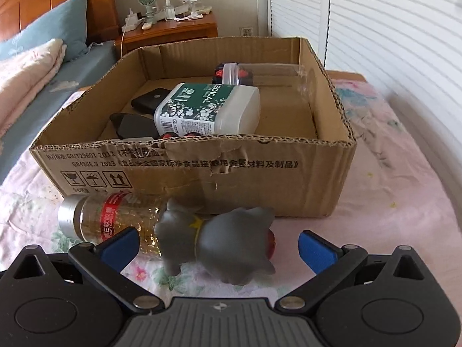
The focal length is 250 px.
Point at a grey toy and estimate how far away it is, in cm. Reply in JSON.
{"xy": [231, 244], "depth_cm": 13.3}
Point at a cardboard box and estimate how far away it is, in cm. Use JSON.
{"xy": [295, 174], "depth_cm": 14.7}
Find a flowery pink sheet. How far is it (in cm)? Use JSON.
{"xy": [393, 202], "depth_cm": 18.1}
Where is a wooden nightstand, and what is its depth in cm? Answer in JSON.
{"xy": [164, 31], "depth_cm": 94.3}
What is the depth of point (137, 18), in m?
1.045
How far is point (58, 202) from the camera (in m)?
0.227
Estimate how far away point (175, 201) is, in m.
0.165
